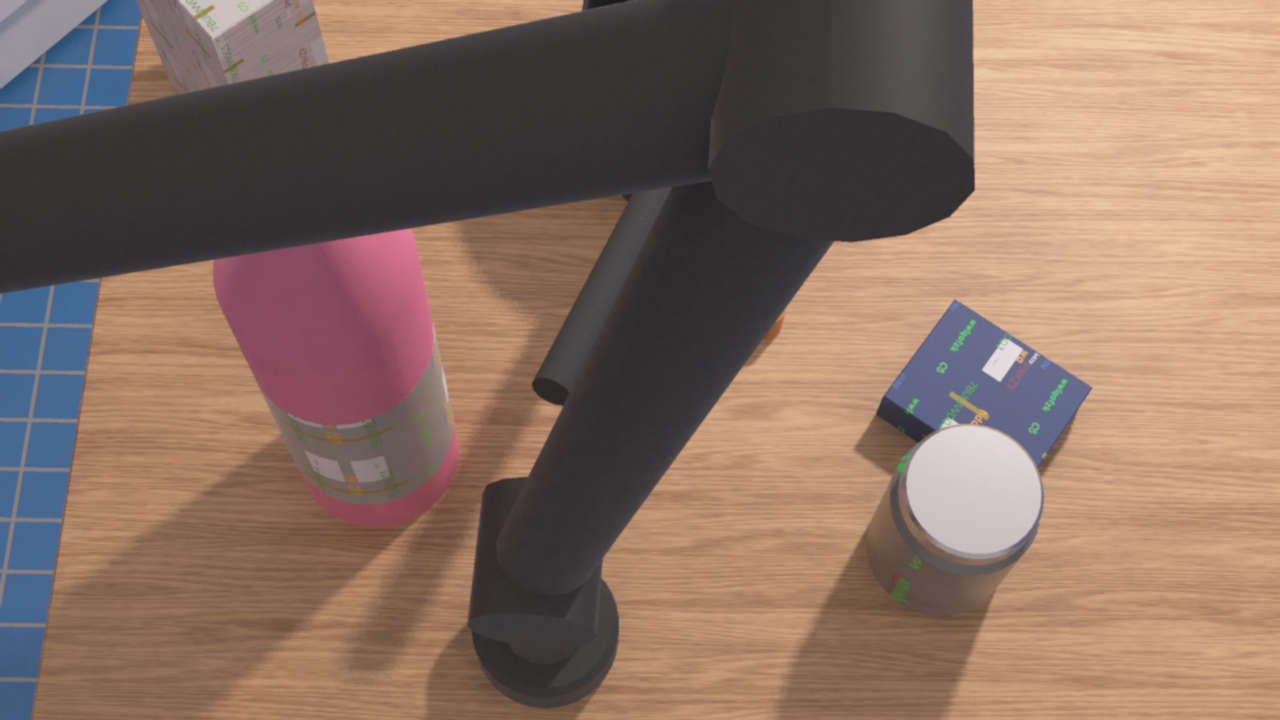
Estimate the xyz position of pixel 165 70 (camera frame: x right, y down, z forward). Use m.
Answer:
(-0.293, -0.179, 1.029)

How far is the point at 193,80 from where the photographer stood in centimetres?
95.8

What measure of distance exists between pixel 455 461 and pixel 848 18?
60.8 centimetres

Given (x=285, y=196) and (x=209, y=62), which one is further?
(x=209, y=62)

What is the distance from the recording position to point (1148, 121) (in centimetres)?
103.1

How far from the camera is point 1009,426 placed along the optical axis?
91.8 cm

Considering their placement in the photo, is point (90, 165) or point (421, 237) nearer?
point (90, 165)

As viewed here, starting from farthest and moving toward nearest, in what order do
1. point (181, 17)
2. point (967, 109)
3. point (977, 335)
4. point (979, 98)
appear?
1. point (979, 98)
2. point (977, 335)
3. point (181, 17)
4. point (967, 109)

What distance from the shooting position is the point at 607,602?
86.6cm

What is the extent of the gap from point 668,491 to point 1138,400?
276mm

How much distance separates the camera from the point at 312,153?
15.97 inches

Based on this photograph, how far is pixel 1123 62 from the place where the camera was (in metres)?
1.048

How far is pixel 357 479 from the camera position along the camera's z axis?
842 mm

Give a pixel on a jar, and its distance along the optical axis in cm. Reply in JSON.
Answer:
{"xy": [955, 519], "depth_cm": 81.5}

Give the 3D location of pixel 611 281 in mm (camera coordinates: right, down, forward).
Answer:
(-15, -40, 854)

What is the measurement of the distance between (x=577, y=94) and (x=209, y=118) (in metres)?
0.103

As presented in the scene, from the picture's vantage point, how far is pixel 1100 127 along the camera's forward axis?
1029 mm

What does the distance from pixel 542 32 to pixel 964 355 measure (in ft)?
1.927
